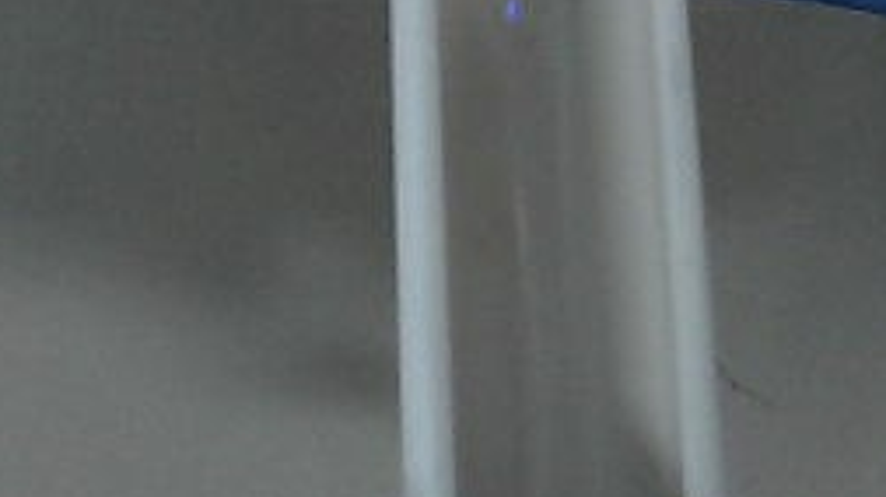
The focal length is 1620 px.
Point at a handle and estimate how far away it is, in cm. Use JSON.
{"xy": [558, 383], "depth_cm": 15.8}
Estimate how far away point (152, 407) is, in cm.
26.9
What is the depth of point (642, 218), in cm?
15.9
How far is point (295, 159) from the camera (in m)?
0.27
